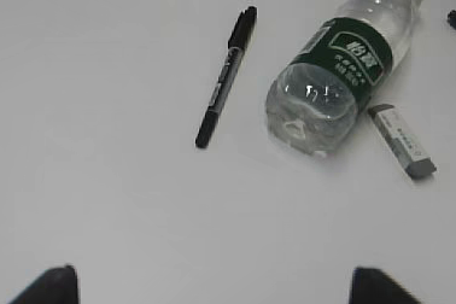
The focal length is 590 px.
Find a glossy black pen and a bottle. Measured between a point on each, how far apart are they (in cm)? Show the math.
Glossy black pen: at (245, 22), depth ≈ 46.5 cm
Bottle: at (315, 100), depth ≈ 37.8 cm
Gap across the image ≈ 7.9 cm
Depth gap = 46.5 - 37.8 = 8.7 cm
Straight-line distance = sqrt(gap across the image^2 + depth gap^2) = sqrt(7.9^2 + 8.7^2) = 11.8 cm
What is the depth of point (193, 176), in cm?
39.7
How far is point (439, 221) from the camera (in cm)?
38.2
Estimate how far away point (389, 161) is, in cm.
40.7
